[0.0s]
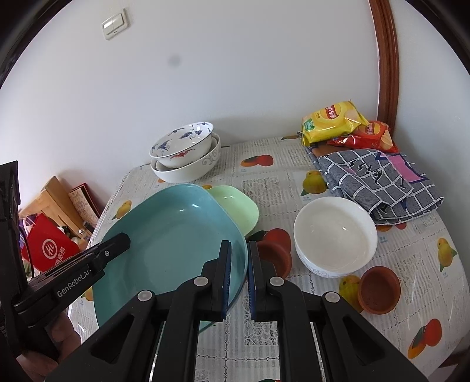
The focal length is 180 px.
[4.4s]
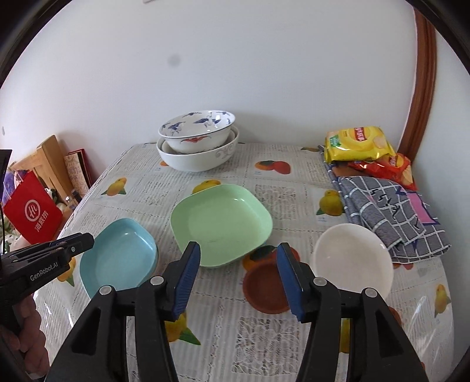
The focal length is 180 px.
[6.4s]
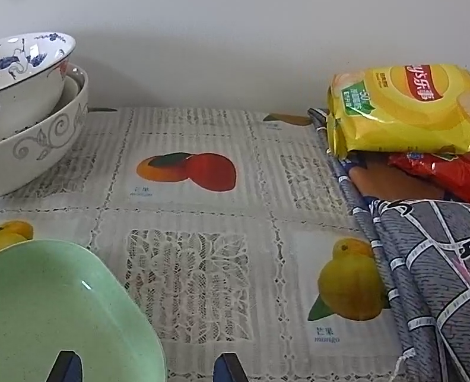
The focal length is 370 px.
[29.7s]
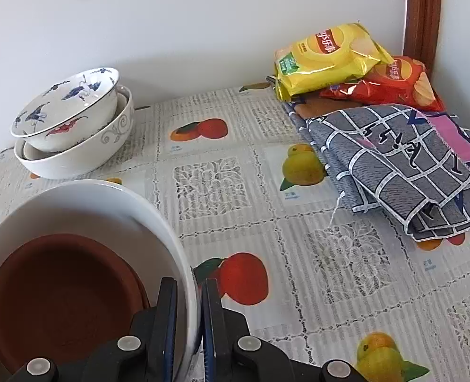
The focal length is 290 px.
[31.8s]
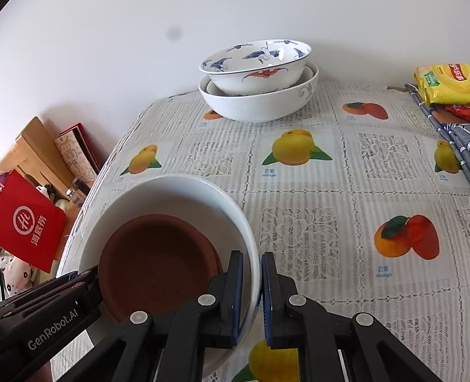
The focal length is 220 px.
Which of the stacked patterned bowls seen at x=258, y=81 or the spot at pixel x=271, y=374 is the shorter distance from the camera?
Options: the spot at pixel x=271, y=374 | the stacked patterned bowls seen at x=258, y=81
the spot at pixel x=271, y=374

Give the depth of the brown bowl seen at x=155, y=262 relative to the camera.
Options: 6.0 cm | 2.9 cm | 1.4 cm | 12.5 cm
12.5 cm

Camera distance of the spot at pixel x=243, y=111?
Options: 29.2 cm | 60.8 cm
29.2 cm

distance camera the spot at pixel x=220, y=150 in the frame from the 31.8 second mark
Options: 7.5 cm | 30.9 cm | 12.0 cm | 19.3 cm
30.9 cm

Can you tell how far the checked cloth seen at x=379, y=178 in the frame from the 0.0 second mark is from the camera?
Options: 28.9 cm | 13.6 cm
28.9 cm

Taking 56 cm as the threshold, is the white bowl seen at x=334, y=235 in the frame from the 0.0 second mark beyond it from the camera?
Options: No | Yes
No

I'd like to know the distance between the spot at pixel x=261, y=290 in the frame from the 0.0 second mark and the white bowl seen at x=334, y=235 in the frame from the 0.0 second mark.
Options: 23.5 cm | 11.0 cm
23.5 cm

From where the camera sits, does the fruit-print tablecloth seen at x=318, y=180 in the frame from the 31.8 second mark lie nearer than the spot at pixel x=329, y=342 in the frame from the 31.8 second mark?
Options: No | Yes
No

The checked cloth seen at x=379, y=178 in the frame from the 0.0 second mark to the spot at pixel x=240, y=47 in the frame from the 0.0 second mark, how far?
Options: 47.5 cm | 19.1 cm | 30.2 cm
47.5 cm

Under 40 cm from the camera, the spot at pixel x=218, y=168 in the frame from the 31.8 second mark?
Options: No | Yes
Yes

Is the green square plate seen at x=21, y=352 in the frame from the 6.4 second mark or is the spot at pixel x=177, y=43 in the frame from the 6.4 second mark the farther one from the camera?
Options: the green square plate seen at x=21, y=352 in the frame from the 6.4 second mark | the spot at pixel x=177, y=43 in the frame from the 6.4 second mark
the spot at pixel x=177, y=43 in the frame from the 6.4 second mark

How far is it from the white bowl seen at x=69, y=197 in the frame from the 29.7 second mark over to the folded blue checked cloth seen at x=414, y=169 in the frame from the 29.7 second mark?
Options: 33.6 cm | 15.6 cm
33.6 cm

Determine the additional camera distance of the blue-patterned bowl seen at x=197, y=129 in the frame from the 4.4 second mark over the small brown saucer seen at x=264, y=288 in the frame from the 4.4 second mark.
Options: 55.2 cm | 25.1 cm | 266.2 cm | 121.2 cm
25.1 cm

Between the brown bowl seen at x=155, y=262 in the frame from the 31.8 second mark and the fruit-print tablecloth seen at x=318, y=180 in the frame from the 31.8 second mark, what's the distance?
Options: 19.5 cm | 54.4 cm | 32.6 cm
19.5 cm

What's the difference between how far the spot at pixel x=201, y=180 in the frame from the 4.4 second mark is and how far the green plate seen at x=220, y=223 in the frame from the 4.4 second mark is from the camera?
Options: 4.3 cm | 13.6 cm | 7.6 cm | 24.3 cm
7.6 cm

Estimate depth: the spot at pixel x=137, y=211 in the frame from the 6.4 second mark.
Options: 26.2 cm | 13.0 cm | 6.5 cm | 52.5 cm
26.2 cm

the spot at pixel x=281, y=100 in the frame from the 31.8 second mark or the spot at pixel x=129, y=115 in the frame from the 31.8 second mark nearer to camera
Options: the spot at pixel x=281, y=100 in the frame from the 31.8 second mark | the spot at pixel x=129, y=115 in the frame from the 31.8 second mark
the spot at pixel x=281, y=100 in the frame from the 31.8 second mark

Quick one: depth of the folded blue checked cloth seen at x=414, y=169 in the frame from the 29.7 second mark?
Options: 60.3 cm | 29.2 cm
29.2 cm

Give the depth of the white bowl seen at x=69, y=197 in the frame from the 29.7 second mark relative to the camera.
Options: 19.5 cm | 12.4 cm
12.4 cm

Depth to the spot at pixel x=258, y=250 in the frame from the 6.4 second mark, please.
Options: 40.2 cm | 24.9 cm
24.9 cm

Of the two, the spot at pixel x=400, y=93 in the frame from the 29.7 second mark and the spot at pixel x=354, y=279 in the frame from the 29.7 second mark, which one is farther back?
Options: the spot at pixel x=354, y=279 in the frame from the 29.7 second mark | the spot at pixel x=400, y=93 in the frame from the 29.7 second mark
the spot at pixel x=400, y=93 in the frame from the 29.7 second mark

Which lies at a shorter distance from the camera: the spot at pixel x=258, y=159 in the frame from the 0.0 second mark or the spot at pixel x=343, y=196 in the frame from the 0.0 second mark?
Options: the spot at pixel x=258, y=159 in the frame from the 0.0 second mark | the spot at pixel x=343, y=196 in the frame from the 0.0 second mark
the spot at pixel x=343, y=196 in the frame from the 0.0 second mark

